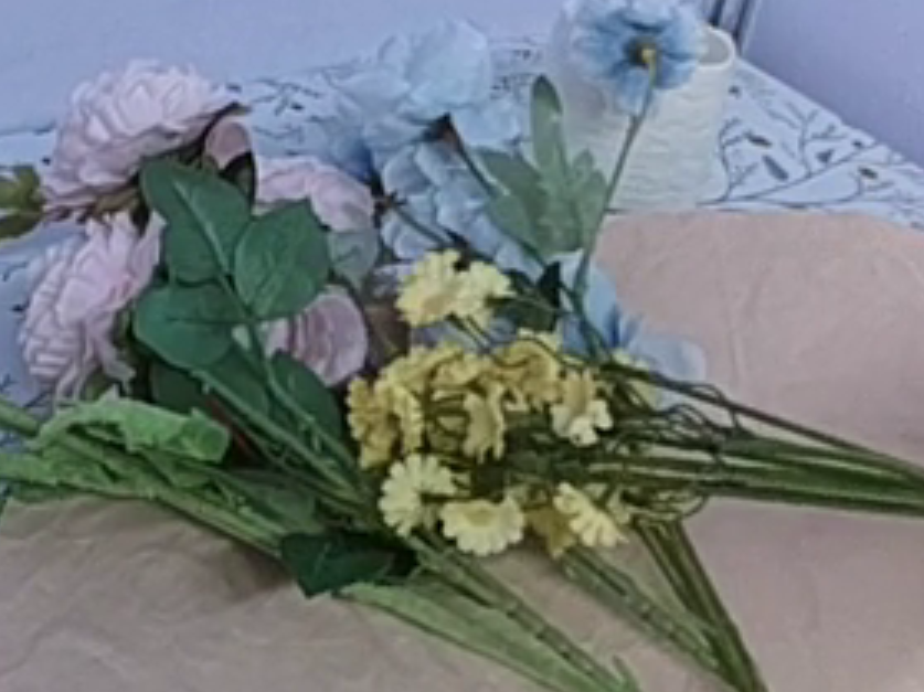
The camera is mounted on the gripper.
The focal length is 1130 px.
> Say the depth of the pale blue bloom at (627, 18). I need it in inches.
about 17 in
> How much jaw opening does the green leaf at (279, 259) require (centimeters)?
about 3 cm
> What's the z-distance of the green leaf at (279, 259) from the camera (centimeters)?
about 36 cm
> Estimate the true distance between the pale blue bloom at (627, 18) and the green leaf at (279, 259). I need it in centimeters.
about 19 cm
